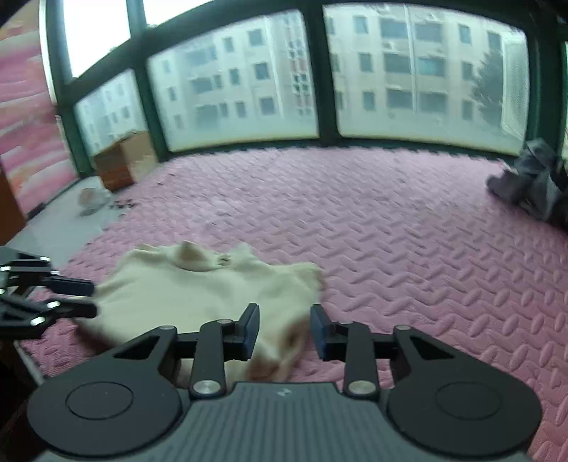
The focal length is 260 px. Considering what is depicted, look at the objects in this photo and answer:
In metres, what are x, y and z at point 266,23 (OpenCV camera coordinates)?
(-0.046, -0.603, 0.524)

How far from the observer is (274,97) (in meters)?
0.668

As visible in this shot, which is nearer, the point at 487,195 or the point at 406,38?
the point at 487,195

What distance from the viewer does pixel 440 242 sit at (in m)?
0.292

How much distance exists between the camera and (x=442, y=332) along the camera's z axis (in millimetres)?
194

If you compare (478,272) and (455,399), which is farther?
(478,272)

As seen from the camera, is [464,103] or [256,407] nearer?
[256,407]

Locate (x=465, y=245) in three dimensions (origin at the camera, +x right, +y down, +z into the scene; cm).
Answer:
(23.0, -0.1, 27.8)

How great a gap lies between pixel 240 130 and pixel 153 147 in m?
0.348

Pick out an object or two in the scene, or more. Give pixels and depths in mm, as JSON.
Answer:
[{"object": "cardboard box", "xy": [124, 160], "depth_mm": 683}, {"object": "garment", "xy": [177, 291], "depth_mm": 257}]

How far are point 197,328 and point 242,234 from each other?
17.5cm

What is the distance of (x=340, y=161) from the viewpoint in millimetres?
545

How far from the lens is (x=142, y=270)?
1.009 feet

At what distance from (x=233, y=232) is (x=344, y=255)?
0.165m

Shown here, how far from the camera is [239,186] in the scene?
0.517 m

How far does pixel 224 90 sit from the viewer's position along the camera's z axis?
691mm

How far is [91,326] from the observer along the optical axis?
224 millimetres
